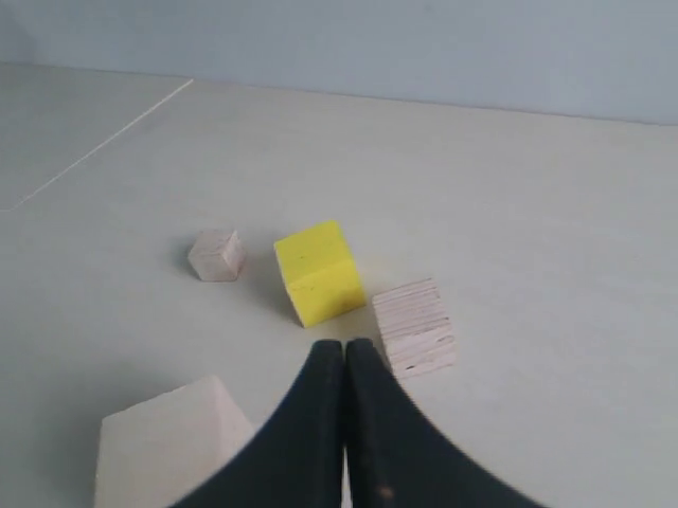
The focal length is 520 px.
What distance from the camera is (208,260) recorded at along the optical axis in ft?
1.768

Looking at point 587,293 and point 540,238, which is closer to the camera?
point 587,293

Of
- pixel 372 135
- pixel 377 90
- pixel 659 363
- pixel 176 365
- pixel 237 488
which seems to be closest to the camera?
pixel 237 488

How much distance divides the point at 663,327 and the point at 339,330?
9.97 inches

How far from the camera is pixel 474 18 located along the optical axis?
605 mm

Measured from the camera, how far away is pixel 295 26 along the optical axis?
778 mm

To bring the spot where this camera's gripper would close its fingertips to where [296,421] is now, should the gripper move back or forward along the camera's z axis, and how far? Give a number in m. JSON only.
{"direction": "back", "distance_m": 0.039}

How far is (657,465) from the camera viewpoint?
1.067 feet

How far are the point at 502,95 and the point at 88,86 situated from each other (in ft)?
2.987

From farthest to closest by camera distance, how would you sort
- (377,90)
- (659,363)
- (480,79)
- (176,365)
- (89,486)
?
1. (377,90)
2. (480,79)
3. (176,365)
4. (89,486)
5. (659,363)

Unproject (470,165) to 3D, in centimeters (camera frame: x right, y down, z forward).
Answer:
(15.3, -7.8, 59.9)

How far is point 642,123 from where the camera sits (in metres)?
0.569

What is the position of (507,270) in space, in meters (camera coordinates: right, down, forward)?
(0.153, 0.033, 0.470)

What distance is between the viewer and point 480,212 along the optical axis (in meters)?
0.538

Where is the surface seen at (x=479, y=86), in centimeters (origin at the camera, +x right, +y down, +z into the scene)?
(17.8, -18.6, 65.9)

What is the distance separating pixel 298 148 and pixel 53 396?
415 millimetres

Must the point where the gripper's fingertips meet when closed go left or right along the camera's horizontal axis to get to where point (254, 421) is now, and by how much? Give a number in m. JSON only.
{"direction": "left", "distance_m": 0.068}

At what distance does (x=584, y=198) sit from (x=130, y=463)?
0.452 m

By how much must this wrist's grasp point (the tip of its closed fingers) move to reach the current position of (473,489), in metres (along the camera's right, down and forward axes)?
(0.015, -0.003, -0.057)

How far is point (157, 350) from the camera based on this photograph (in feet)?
1.666

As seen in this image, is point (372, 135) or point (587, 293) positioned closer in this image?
point (587, 293)

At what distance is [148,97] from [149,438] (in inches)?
31.74

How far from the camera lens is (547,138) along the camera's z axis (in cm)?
60.1

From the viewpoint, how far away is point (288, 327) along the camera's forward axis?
48.6 centimetres

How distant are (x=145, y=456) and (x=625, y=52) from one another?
56.2 cm

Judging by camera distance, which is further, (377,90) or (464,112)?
(377,90)

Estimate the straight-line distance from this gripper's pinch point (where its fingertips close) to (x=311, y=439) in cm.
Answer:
4.4
